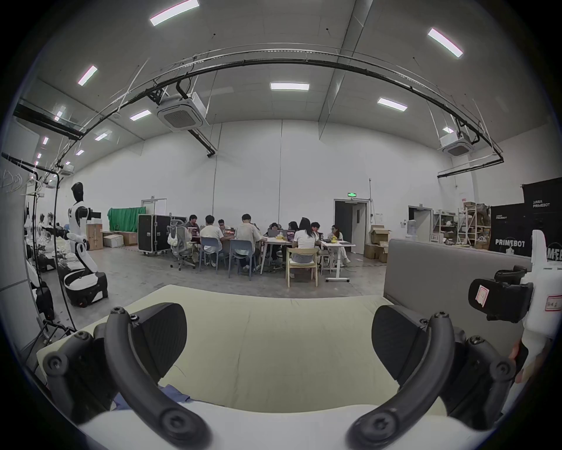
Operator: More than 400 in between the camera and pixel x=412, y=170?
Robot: No.
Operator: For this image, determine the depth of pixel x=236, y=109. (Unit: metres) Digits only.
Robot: 5.277
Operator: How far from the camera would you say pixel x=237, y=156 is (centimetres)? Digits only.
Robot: 607.6
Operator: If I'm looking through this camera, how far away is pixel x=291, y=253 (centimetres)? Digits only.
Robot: 324.8
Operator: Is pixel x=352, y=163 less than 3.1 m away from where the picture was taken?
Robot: No.
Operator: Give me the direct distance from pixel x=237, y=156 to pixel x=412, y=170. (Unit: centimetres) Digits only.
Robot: 795.9
